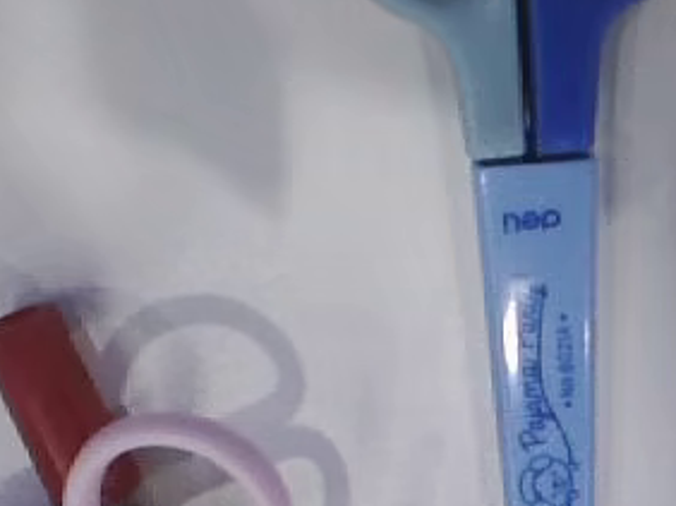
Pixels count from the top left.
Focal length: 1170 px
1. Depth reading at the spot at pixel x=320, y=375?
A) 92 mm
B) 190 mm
B)
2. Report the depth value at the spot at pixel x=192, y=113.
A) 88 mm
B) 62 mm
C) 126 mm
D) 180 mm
D)
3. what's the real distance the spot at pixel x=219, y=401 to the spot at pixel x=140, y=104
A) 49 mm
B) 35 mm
A)
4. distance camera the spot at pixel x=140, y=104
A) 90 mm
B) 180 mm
B)
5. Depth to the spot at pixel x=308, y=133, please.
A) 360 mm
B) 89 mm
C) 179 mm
C)
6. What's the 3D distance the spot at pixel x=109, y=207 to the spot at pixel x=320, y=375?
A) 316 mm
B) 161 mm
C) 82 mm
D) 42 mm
D)
